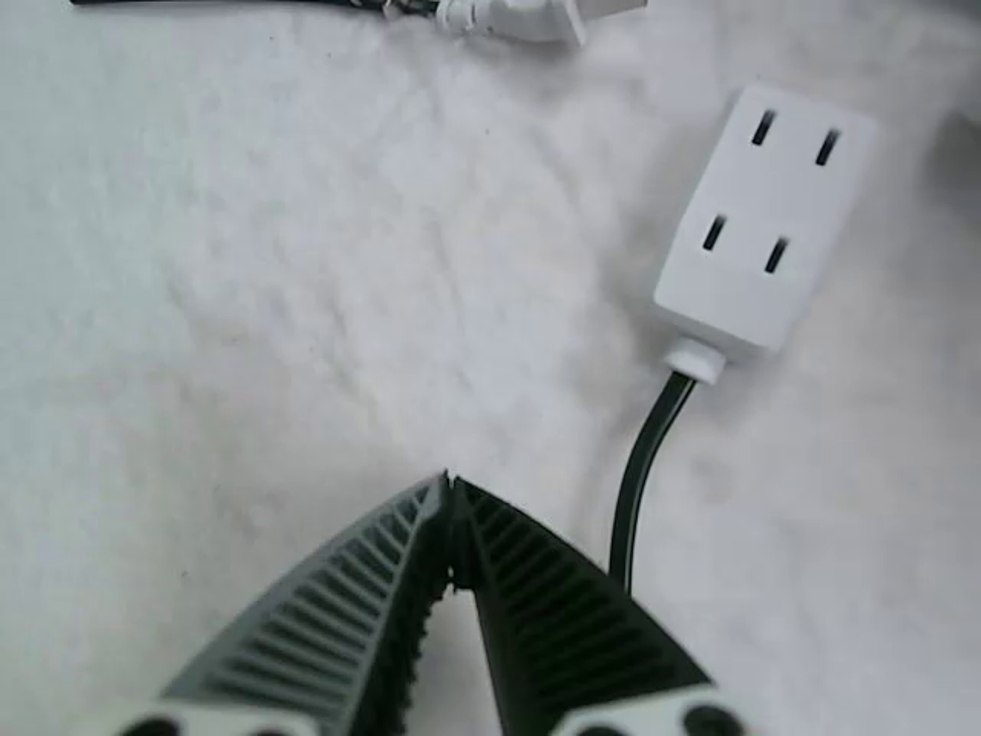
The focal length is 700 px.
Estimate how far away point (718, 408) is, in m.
0.135
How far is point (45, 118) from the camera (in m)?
0.191
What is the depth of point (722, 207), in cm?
12.3
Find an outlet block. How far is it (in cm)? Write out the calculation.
Position in the image: (762, 216)
Endpoints: (707, 343), (818, 102)
Size in pixels = √((818 − 707)² + (343 − 102)²) = 265 px
Actual size ≈ 4.5 cm
Distance from the camera = focal length × actual size / size in pixels = 700 × 4.5 / 265 = 11.9 cm
